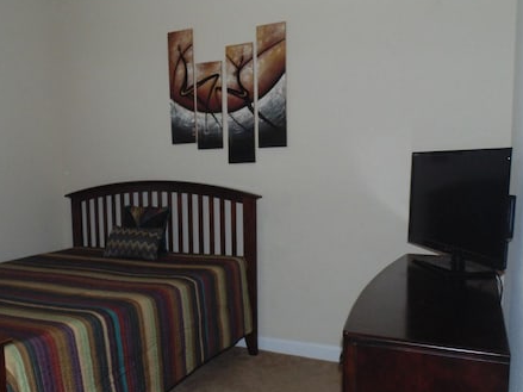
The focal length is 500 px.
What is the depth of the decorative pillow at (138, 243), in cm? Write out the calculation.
Edges: (105, 241), (163, 244)
Physical size ≈ 36.7 cm
Apparent size = √((163 − 105)² + (244 − 241)²) = 58 px
Depth = focal length × physical size ÷ apparent size = 500 × 36.7 ÷ 58 = 316.4 cm
